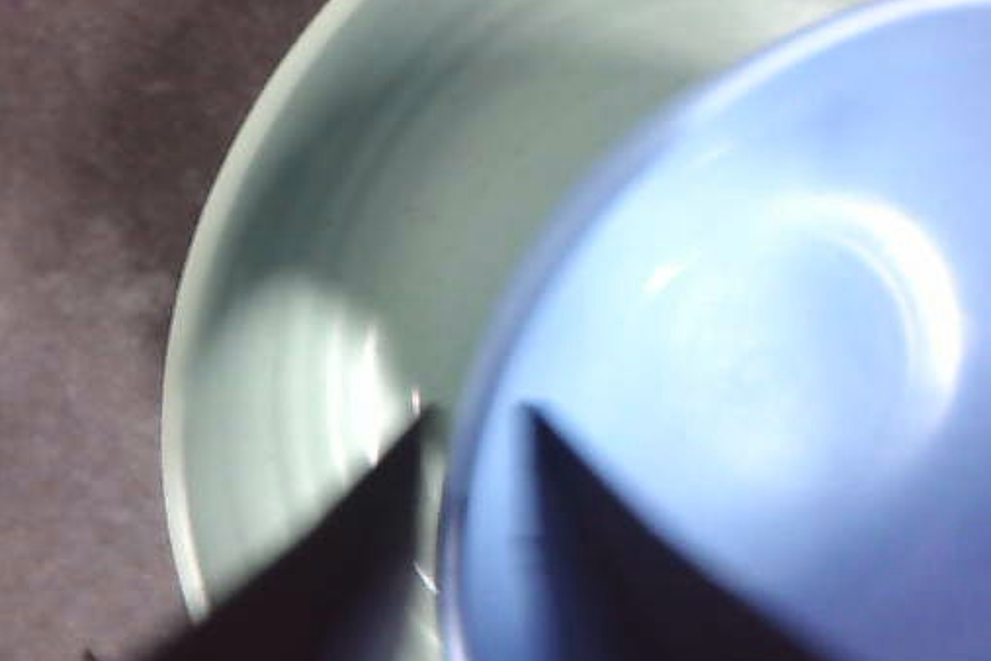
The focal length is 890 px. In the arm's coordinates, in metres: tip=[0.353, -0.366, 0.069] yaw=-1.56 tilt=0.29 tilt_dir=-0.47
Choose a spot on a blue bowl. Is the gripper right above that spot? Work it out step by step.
Blue bowl: pixel (782, 352)
Spot straight below the gripper: (461, 364)
Gap right in the image: about 0.067 m
Gap up in the image: about -0.004 m
Image right, in the arm's axes = (cos(yaw), sin(yaw)) = (cos(-1.56), sin(-1.56)) = (0.011, -1.000)
Image up, in the arm's axes = (-sin(yaw), cos(yaw)) = (1.000, 0.011)
Move = gap right * image right + gap up * image up = 0.067 * (0.011, -1.000) + (-0.004) * (1.000, 0.011) = (-0.003, -0.067) m
Target = tip + move = (0.353, -0.366) + (-0.003, -0.067) = (0.350, -0.433) m
Length of the move = sqrt((-0.003)^2 + (-0.067)^2) = 0.067 m
Lined up (within 0.02 m)? 0.067 >= 0.02, so no
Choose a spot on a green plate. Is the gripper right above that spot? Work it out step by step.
Green plate: pixel (350, 255)
Spot straight below the gripper: (461, 364)
Gap right in the image: about -0.019 m
Gap up in the image: about 0.019 m
Image right, in the arm's axes = (cos(yaw), sin(yaw)) = (cos(-1.56), sin(-1.56)) = (0.011, -1.000)
Image up, in the arm's axes = (-sin(yaw), cos(yaw)) = (1.000, 0.011)
Move = gap right * image right + gap up * image up = -0.019 * (0.011, -1.000) + 0.019 * (1.000, 0.011) = (0.019, 0.019) m
Target = tip + move = (0.353, -0.366) + (0.019, 0.019) = (0.372, -0.347) m
Length of the move = sqrt(0.019^2 + 0.019^2) = 0.027 m
Lined up (within 0.02 m)? 0.027 >= 0.02, so no
